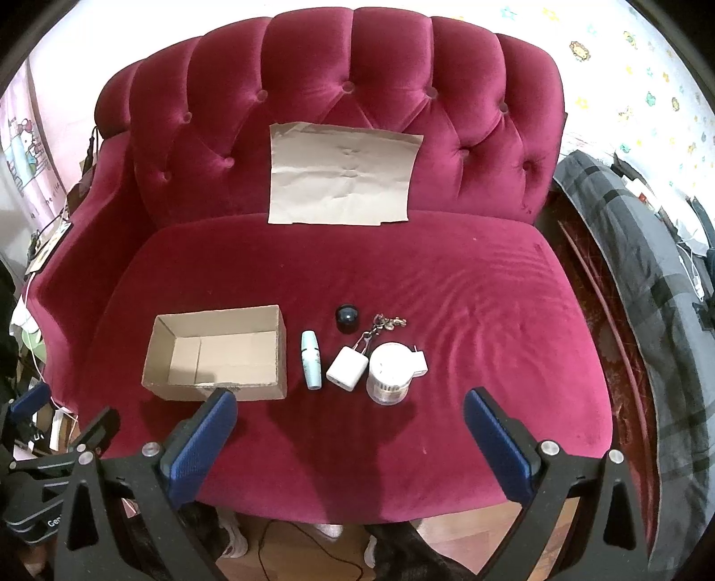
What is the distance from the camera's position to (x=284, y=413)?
356mm

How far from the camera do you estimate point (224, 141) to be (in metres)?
0.480

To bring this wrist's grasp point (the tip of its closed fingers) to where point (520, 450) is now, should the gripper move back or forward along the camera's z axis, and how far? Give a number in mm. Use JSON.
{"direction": "back", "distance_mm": 64}

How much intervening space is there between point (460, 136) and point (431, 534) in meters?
1.023

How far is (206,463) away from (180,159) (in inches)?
27.13

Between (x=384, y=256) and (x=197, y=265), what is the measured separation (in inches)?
15.17

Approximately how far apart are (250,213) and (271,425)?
1.609 feet

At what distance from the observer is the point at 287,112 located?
17.78 inches

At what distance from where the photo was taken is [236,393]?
32.8 cm

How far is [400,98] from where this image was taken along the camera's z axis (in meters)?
0.436

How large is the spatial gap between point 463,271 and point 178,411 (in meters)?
0.555

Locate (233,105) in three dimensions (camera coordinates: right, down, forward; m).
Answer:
(-0.260, -0.440, 0.430)

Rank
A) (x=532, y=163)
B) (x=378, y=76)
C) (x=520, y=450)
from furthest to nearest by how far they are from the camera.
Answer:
(x=532, y=163)
(x=378, y=76)
(x=520, y=450)

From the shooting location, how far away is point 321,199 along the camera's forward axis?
0.564 meters

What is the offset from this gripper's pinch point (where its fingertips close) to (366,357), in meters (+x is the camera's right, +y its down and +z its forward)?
(0.018, 0.035, 0.276)

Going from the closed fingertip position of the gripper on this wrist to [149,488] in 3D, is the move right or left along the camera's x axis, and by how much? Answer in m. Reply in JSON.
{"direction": "left", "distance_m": 0.057}

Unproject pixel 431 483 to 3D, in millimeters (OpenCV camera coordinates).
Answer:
(105, 235, 308)

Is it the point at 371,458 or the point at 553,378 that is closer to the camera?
the point at 371,458

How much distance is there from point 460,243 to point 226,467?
0.586 m

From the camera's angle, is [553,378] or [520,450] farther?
[553,378]

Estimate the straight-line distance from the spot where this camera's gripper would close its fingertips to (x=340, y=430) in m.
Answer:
0.253

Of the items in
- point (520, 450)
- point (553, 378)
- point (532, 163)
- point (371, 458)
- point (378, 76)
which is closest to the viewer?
point (520, 450)

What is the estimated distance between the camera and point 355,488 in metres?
0.304

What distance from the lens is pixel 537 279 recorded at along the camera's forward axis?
0.494 meters

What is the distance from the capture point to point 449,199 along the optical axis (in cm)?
58.7

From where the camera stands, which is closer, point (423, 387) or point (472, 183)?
point (423, 387)

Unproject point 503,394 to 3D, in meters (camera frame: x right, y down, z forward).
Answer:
(0.236, 0.133, 0.371)
